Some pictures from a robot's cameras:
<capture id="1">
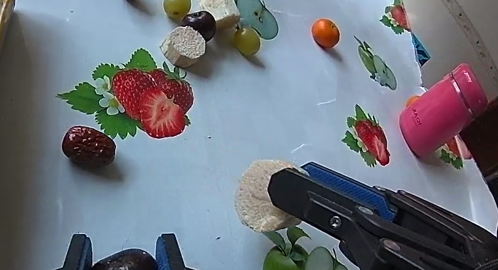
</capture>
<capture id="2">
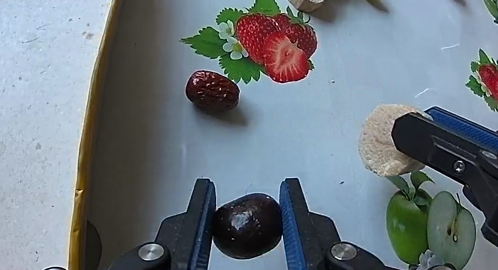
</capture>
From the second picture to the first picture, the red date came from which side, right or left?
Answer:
right
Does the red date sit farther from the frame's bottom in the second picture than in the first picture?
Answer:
yes
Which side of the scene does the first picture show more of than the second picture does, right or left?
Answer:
right
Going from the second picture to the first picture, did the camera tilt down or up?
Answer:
up
